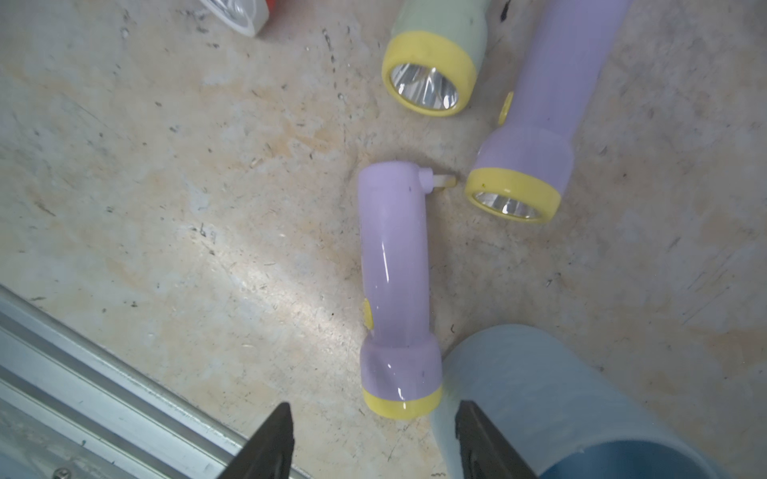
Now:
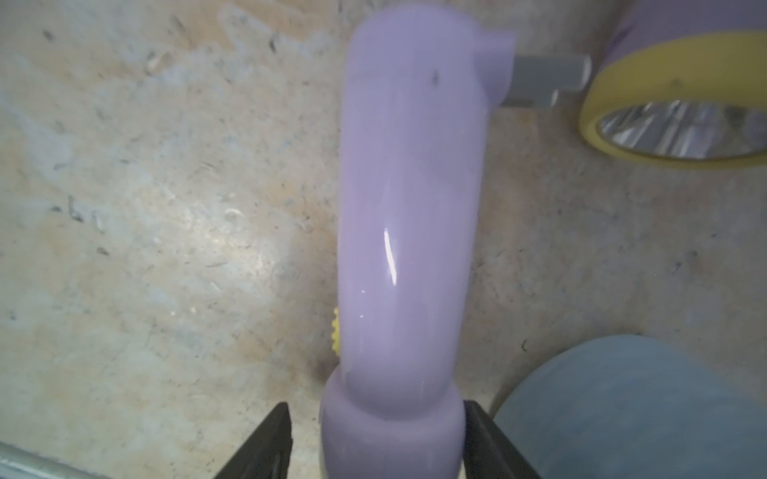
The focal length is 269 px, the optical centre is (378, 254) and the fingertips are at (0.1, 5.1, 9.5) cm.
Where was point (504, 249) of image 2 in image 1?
[435, 264]
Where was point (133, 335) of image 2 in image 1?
[218, 302]
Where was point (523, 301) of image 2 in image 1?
[449, 298]
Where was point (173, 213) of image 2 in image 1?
[251, 234]
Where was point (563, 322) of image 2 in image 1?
[477, 314]
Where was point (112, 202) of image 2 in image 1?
[222, 227]
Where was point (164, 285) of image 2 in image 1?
[240, 273]
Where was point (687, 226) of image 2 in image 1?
[550, 256]
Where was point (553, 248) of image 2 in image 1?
[465, 265]
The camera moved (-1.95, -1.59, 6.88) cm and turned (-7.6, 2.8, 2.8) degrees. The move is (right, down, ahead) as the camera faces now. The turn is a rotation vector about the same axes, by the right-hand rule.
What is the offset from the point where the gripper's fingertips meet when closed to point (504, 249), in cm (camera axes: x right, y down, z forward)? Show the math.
In image 1: (435, 264)
Lens distortion: small
Corrected for the turn = (435, 264) rotated by (7.6, -2.8, -2.8) degrees = (421, 226)
Disparity in x = 421 − 504 = -83 px
Pixels from centre = 421 − 378 = 43 px
Depth = (focal length × move right − pixels from centre × move ahead) ÷ disparity = (269 × (-1.95) − 43 × 6.88) ÷ (-83) = (-524.55 − 295.84) ÷ (-83) = -820.39 ÷ (-83) = 9.9 cm
Right of the camera = (x − centre x) × depth ÷ focal length = (504 − 378) × 9.9 ÷ 269 = 4.6 cm
Down from the camera = (y − centre y) × depth ÷ focal length = (249 − 254) × 9.9 ÷ 269 = -0.2 cm
Offset = (right, down, depth) − fingertips = (4.6, -0.2, 9.9) − (0.1, 5.1, 9.5) = (4.5, -5.3, 0.4) cm
Is that point where the fingertips would close? no
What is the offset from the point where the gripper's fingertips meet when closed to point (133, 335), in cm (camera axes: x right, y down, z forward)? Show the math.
In image 1: (218, 302)
Lens distortion: small
Corrected for the turn = (218, 302) rotated by (7.6, -2.8, -2.8) degrees = (204, 275)
Disparity in x = 204 − 133 = 71 px
Pixels from centre = 204 − 378 = -174 px
Depth = (focal length × move right − pixels from centre × move ahead) ÷ disparity = (269 × (-1.95) − (-174) × 6.88) ÷ 71 = (-524.55 − (-1197.12)) ÷ 71 = 672.57 ÷ 71 = 9.5 cm
Right of the camera ≈ -8.7 cm
Down from the camera ≈ 2.6 cm
Offset = (right, down, depth) − fingertips = (-8.7, 2.6, 9.5) − (0.1, 5.1, 9.5) = (-8.8, -2.5, 0.0) cm
Is that point where the fingertips would close? no
